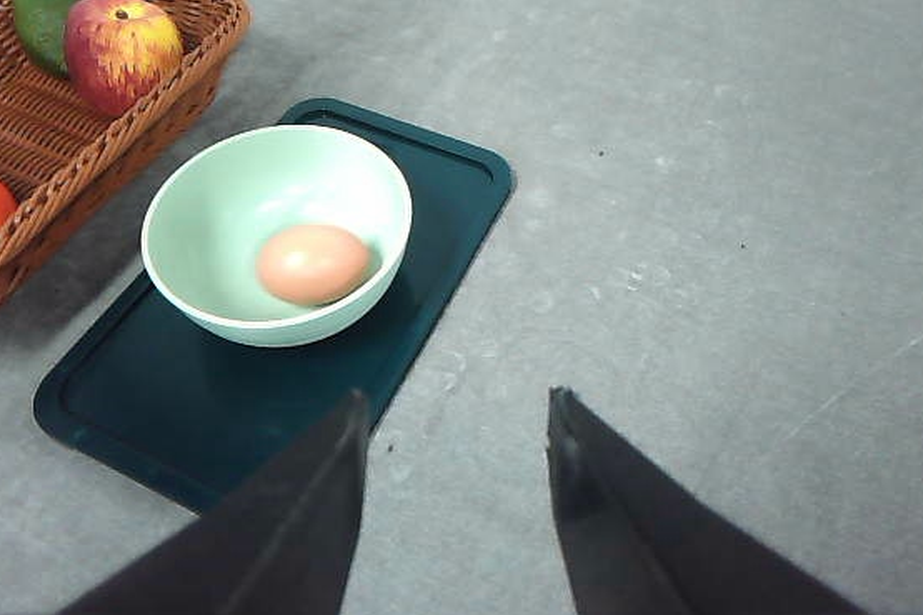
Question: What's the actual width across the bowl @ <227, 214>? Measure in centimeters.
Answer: 13 cm, roughly.

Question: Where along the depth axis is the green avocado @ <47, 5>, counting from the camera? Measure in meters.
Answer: It's 0.49 m away.

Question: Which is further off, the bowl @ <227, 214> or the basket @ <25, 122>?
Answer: The more distant is the basket.

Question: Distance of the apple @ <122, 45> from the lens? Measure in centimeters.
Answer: It's 45 cm away.

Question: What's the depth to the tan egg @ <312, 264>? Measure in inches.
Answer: It's 15 in away.

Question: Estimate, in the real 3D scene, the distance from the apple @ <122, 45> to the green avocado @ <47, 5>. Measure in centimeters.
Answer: Approximately 9 cm.

